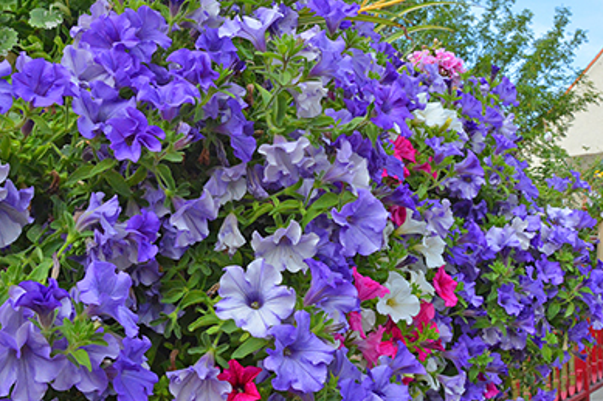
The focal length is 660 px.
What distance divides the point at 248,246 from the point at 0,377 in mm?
470

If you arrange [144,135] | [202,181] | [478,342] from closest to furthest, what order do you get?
[144,135], [202,181], [478,342]

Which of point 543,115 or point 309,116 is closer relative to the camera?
point 309,116

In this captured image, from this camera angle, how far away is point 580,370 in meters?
5.11

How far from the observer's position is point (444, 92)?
7.41ft

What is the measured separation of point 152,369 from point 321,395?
0.30m

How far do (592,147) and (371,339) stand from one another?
2229cm

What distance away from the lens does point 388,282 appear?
4.71ft

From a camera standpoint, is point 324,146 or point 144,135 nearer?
point 144,135

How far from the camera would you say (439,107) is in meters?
2.07

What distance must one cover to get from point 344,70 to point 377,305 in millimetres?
484

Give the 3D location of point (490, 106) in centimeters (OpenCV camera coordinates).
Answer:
(68, -34, 237)

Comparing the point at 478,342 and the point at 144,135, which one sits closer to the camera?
the point at 144,135

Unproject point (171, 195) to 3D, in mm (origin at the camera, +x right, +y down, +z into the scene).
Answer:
(-210, -8, 1065)

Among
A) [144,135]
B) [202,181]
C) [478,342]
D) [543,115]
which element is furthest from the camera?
[543,115]

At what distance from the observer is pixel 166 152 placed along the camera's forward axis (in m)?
1.02

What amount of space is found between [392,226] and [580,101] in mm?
16513

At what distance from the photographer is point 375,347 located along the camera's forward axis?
4.46 ft

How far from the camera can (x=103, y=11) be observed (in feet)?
3.72

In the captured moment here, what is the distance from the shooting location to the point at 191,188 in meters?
1.17

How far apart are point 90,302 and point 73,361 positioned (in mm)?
86

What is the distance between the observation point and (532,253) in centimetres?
234

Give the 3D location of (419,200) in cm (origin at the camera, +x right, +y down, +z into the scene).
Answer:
(31, 0, 174)
